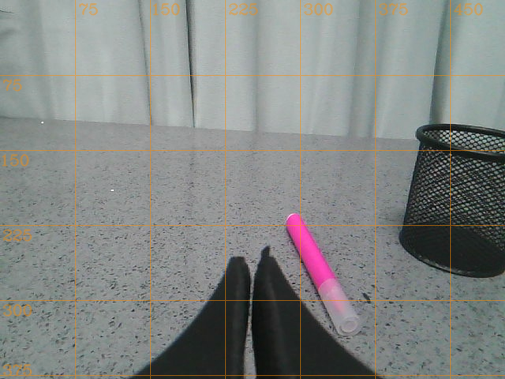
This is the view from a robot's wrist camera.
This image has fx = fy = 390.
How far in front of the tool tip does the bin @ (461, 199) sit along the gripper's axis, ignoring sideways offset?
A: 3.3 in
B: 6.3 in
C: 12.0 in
B
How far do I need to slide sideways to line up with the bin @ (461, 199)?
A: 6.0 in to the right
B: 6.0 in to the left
A
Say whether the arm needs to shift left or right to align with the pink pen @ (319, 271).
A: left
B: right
B
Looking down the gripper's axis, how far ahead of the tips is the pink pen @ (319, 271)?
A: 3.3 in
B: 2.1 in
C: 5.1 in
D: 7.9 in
C
